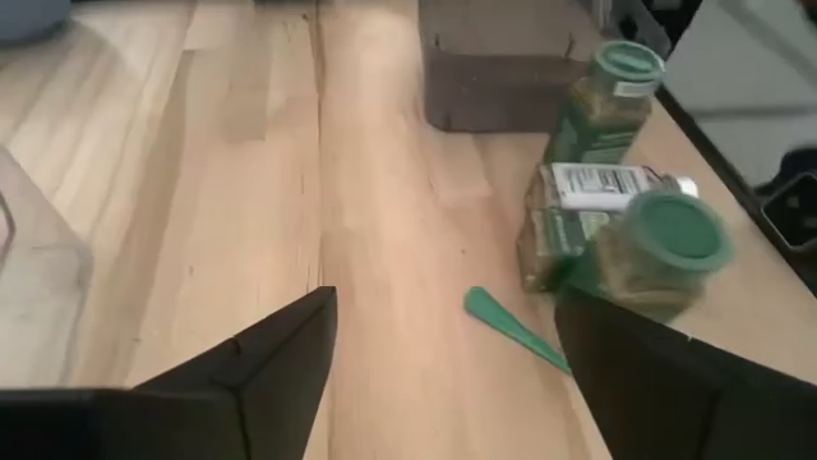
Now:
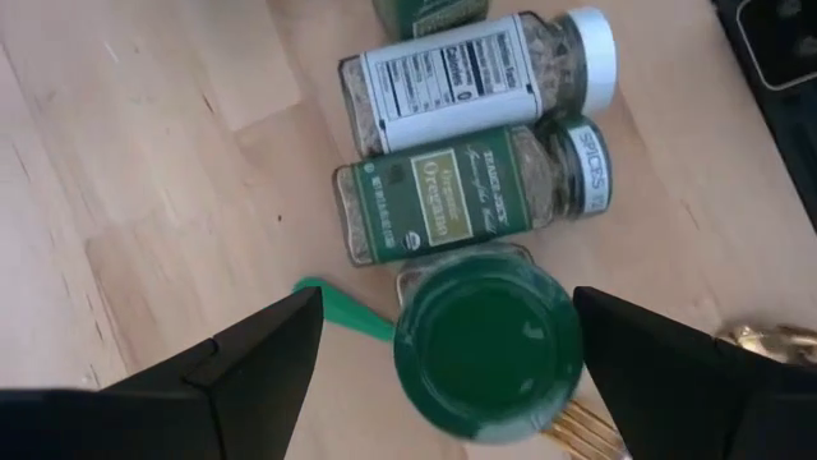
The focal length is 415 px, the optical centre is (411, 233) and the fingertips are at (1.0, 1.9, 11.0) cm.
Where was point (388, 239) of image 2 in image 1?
[565, 247]
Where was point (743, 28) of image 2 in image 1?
[767, 217]
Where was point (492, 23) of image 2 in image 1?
[625, 166]
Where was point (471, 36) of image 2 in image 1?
[614, 168]
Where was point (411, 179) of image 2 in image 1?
[579, 222]
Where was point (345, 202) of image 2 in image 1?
[537, 226]
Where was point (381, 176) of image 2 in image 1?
[561, 216]
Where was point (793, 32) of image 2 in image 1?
[799, 214]
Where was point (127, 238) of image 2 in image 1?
[351, 238]
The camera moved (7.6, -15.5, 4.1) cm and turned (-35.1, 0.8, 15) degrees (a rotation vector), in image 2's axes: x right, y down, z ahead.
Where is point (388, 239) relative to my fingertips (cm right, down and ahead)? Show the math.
In image 1: (565, 247)
Lens distortion: small
With the camera's turn undone = (565, 247) rotated by (35.1, -0.8, -15) degrees = (552, -89)
Disparity in y = -89 - 239 = -328 px
Pixels from centre = -89 - 233 = -322 px
Depth = (focal length × move down - pixels from centre × move ahead) / disparity = (415 × (-15.5) - (-322) × 4.1) / (-328) = (-6432.5 - (-1320.2)) / (-328) = -5112.3 / (-328) = 15.6 cm
Right of the camera = (x - centre x) × depth / focal length = (388 - 411) × 15.6 / 415 = -0.9 cm
Down from the camera = (y - centre y) × depth / focal length = (239 - 233) × 15.6 / 415 = 0.2 cm
From the fingertips = (right, down, depth) - fingertips = (-0.9, 0.2, 15.6) - (1.0, 1.9, 11.0) = (-1.9, -1.7, 4.6) cm
Between the fingers? no
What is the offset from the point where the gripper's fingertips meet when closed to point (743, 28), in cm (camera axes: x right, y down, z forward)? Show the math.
In image 1: (767, 217)
Lens distortion: small
With the camera's turn undone = (767, 217) rotated by (35.1, -0.8, -15) degrees = (819, -219)
Disparity in y = -219 - 28 = -247 px
Pixels from centre = -219 - 233 = -452 px
Depth = (focal length × move down - pixels from centre × move ahead) / disparity = (415 × (-15.5) - (-452) × 4.1) / (-247) = (-6432.5 - (-1853.2)) / (-247) = -4579.3 / (-247) = 18.5 cm
Right of the camera ≈ 15.0 cm
Down from the camera ≈ -9.3 cm
From the fingertips = (right, down, depth) - fingertips = (15.0, -9.3, 18.5) - (1.0, 1.9, 11.0) = (14.0, -11.2, 7.5) cm
Between the fingers? no
